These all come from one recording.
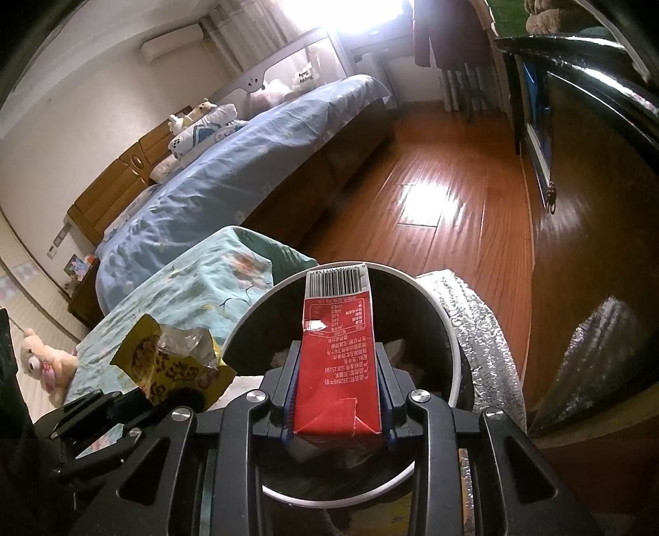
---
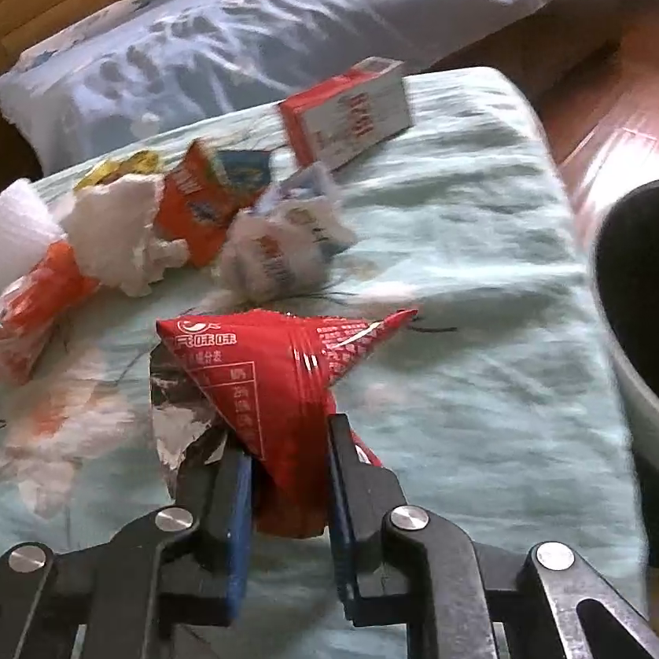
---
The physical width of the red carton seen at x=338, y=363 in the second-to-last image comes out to 3.0 cm.
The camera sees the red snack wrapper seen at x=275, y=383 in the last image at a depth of 10.5 cm.
